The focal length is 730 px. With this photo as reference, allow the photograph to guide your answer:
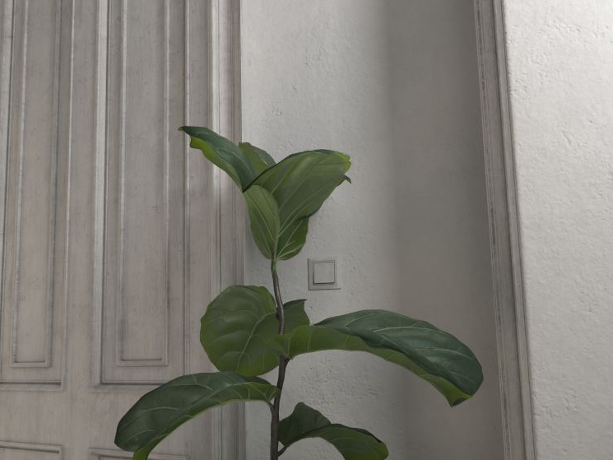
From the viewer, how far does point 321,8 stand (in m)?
1.92

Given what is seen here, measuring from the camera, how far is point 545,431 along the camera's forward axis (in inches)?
52.0

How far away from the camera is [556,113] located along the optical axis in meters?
1.41

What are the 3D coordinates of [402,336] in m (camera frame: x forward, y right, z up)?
(1.34, 0.18, -0.20)

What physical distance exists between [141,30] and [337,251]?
93 centimetres

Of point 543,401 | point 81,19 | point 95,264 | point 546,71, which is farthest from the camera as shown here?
point 81,19

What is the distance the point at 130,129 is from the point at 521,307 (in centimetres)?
127

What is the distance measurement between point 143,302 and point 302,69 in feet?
2.53

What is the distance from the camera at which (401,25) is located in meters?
1.87

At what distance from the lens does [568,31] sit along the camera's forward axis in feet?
4.69

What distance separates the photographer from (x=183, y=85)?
2034 millimetres

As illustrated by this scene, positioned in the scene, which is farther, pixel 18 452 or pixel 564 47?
pixel 18 452

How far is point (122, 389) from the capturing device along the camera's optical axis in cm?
199

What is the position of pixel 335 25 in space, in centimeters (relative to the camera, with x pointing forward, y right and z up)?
(191, 7, 53)

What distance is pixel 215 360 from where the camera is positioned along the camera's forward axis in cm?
170

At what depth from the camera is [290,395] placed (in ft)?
5.82

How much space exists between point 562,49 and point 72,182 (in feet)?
4.80

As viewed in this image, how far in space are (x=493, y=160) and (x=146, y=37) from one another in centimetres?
115

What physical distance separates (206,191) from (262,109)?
0.85 feet

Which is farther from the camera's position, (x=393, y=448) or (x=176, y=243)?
(x=176, y=243)

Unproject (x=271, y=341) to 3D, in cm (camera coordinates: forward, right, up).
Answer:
(137, -7, -21)

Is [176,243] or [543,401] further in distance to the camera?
[176,243]

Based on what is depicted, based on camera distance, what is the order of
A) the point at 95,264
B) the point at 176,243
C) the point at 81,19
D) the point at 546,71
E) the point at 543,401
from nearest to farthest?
the point at 543,401, the point at 546,71, the point at 176,243, the point at 95,264, the point at 81,19
